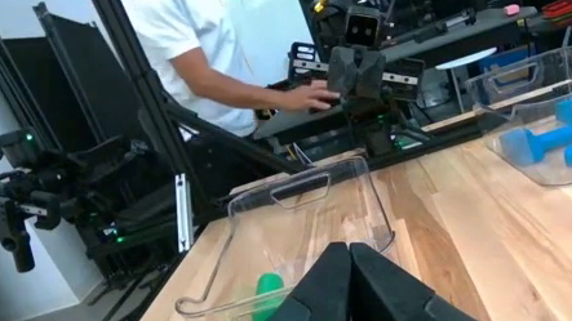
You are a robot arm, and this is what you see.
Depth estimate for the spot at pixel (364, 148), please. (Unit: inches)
31.7 in

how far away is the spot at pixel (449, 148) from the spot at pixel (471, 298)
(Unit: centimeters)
41.3 cm

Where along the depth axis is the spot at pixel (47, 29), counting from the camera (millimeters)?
2448 mm

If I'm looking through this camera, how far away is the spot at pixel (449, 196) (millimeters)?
547 mm

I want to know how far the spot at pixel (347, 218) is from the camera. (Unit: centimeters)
60.4 cm

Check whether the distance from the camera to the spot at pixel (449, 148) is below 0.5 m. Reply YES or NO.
NO

